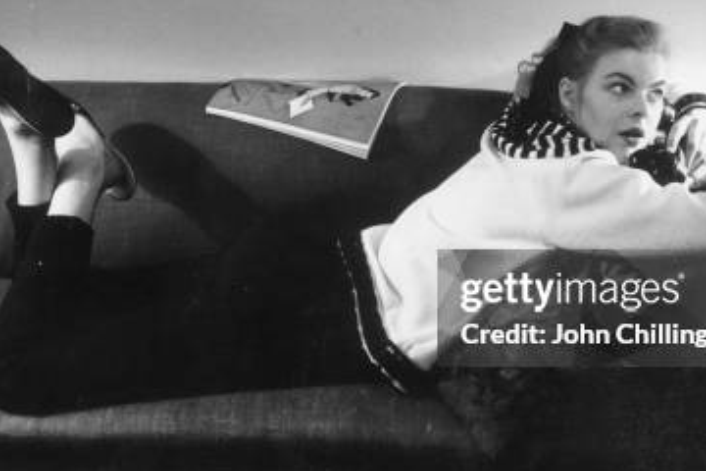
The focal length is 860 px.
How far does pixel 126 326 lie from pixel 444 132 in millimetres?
601

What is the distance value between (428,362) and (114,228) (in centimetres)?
58

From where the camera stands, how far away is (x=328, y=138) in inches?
54.0

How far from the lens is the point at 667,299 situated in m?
1.04

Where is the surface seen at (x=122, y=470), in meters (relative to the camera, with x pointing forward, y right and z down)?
(1.07, -0.28, 0.28)

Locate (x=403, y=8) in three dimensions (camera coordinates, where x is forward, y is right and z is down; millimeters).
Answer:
(1434, 84, -382)

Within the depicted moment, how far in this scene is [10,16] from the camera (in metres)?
1.42

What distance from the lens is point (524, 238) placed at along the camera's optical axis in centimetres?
104

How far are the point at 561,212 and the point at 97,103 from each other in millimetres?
788

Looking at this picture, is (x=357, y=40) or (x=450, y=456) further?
(x=357, y=40)

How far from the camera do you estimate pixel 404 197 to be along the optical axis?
139 cm

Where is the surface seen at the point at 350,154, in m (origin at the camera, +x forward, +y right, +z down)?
(1.38, 0.00, -0.13)

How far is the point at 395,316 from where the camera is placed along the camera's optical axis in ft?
3.66

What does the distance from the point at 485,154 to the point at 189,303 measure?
438 millimetres

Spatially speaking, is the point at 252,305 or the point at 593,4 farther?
the point at 593,4

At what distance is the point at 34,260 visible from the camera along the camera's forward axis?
3.60ft

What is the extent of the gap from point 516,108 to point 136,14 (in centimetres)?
68

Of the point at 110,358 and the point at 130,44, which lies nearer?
the point at 110,358

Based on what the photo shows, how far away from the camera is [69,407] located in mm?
1065

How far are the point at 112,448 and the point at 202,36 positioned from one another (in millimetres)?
722

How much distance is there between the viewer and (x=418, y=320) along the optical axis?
1086 mm
